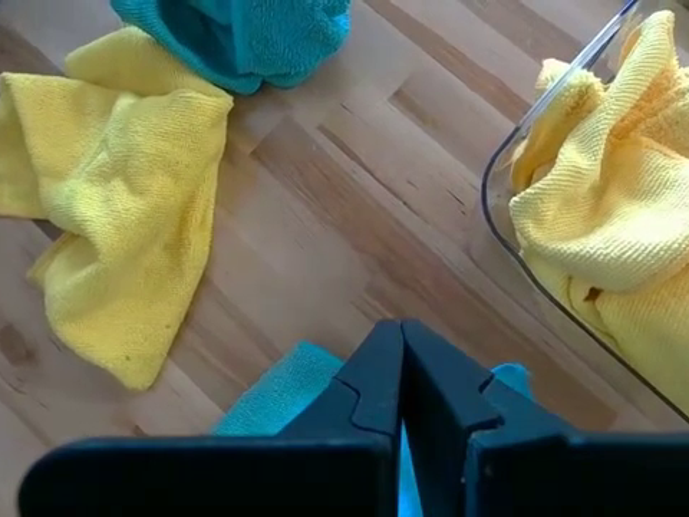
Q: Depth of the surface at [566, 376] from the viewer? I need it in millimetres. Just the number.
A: 287
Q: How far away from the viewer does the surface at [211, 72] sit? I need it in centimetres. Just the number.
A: 29.3
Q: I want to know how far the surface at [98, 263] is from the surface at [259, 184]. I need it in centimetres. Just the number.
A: 11.0
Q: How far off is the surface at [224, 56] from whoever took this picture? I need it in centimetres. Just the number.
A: 29.8
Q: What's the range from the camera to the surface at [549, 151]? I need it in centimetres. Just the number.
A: 22.4
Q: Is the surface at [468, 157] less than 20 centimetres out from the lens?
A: No.
